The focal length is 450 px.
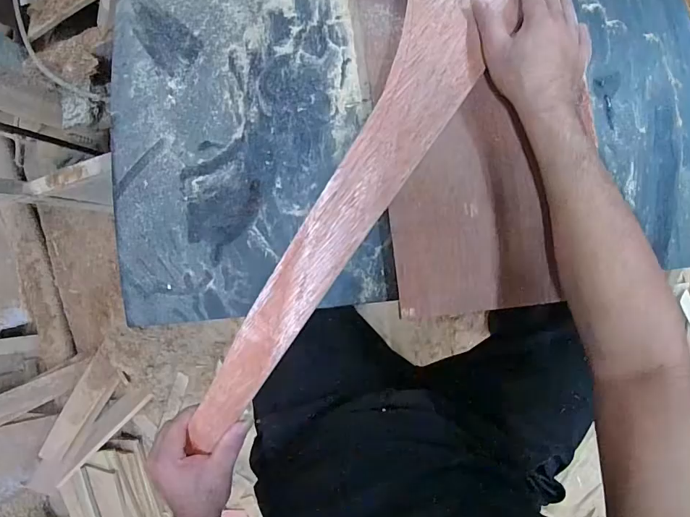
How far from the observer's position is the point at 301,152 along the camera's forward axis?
41.9cm

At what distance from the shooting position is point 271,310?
15.37 inches

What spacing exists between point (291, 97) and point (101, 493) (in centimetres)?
124.7

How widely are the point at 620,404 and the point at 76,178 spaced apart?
69.5 cm

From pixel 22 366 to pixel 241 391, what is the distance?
3.707ft

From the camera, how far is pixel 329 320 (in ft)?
2.040

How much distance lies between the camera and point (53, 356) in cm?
112.2

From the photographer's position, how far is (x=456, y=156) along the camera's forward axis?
38.8 centimetres

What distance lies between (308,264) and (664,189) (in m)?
0.368

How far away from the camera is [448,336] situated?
3.495 ft

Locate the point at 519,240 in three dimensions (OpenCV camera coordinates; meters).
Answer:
(0.157, -0.018, 0.381)

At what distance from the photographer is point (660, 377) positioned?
0.816 ft

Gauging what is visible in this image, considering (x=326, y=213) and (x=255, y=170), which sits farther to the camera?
(x=255, y=170)

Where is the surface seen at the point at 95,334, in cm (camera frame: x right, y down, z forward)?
(-72.8, 20.9, 114.6)

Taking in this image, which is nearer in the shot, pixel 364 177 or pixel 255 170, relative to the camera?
pixel 364 177

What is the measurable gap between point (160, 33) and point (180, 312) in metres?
0.318

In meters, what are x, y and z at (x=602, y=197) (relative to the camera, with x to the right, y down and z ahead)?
(0.197, -0.051, 0.301)

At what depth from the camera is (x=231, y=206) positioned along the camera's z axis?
0.426 metres

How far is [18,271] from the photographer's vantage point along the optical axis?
1.084 metres

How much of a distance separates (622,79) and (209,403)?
0.530m

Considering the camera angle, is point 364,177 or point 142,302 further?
point 142,302
